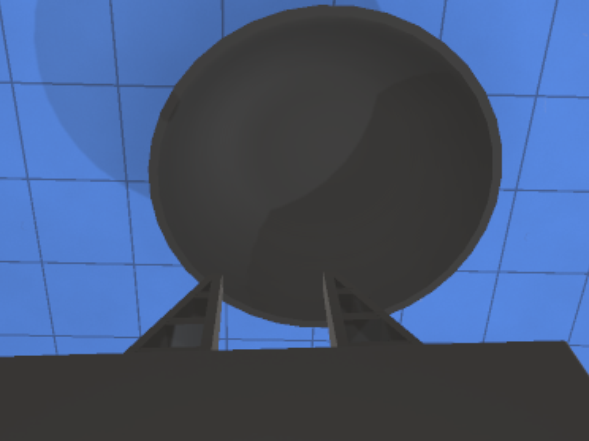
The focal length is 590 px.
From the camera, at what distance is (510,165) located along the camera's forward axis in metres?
0.228

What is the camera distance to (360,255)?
0.230 m

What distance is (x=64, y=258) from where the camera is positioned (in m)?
0.242

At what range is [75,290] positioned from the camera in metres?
0.250

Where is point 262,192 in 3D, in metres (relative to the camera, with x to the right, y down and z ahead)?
(-0.012, -0.011, 0.226)

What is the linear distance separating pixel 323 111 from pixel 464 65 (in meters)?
0.054

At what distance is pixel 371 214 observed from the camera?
230 millimetres

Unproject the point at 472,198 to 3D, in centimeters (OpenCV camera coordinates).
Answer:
(6.1, -0.8, 20.4)

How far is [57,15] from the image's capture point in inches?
7.74

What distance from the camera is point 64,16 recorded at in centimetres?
19.7

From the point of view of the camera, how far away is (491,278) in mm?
252
